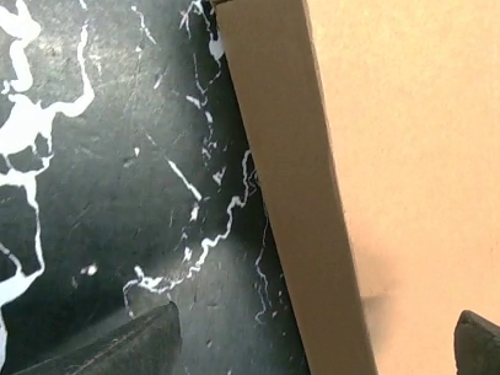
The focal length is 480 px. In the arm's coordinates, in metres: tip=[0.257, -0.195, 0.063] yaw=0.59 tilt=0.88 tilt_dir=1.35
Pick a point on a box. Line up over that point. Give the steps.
Box: at (376, 85)
Where the gripper would land: (234, 281)
Offset right in the image ≈ 0.017 m
Offset up in the image ≈ 0.069 m
Image right, in the arm's axes = (cos(yaw), sin(yaw)) = (cos(0.59), sin(0.59)) = (0.831, 0.556)
Image up, in the arm's axes = (-sin(yaw), cos(yaw)) = (-0.556, 0.831)
Move = offset right * image right + offset up * image up = 0.017 * (0.831, 0.556) + 0.069 * (-0.556, 0.831) = (-0.024, 0.067) m
New position = tip + move = (0.257, -0.195) + (-0.024, 0.067) = (0.233, -0.128) m
Length of the move = sqrt((-0.024)^2 + 0.067^2) = 0.071 m
Lined up before moving (within 0.02 m)? 0.071 >= 0.02, so no
